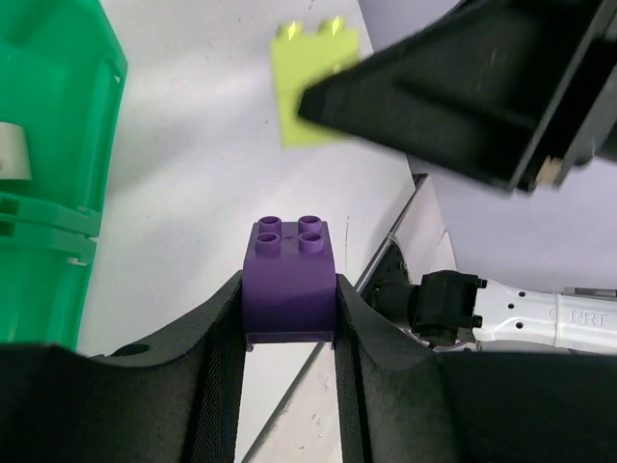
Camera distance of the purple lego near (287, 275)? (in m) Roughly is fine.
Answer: It's about 0.13m away.
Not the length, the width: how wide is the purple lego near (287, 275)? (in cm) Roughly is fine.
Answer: Looks like 3cm.
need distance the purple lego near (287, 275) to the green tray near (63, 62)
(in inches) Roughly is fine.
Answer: I get 9in.
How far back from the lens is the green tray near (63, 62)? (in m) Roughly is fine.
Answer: I'd say 0.24m.
